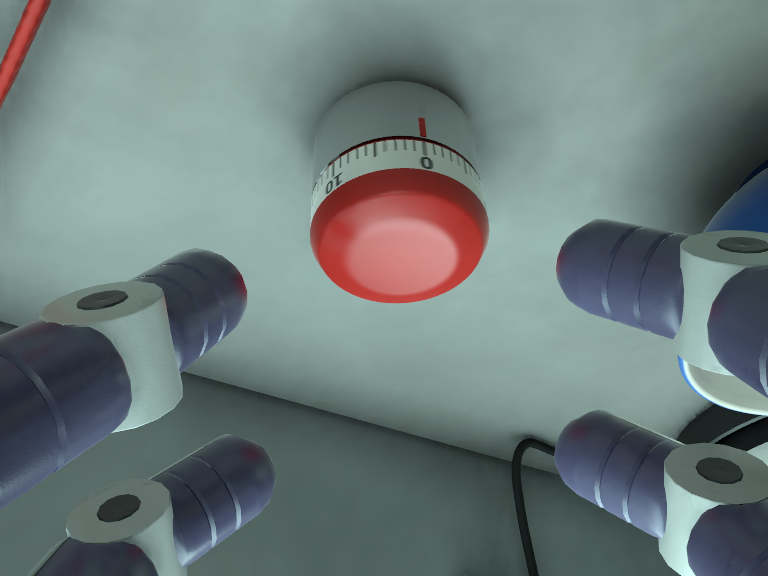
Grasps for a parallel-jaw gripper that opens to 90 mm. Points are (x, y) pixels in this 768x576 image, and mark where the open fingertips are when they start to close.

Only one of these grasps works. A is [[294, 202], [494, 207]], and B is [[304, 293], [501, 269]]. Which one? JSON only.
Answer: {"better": "A", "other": "misses"}

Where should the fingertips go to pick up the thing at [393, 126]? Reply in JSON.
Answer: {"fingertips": [[281, 202], [510, 186]]}

